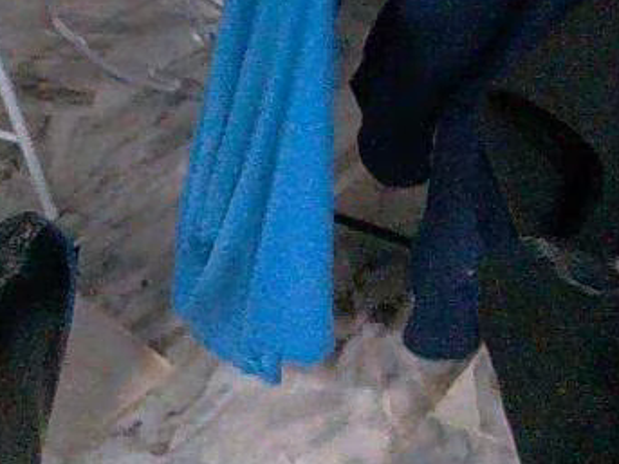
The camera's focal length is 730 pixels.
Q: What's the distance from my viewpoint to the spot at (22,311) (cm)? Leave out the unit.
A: 7.6
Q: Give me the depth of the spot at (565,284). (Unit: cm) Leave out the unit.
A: 8.8
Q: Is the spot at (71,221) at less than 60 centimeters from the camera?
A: no
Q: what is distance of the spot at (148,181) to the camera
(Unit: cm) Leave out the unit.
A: 132.5
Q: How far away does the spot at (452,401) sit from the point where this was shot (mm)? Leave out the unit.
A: 1034
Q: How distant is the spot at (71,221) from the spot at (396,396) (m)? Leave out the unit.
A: 0.604
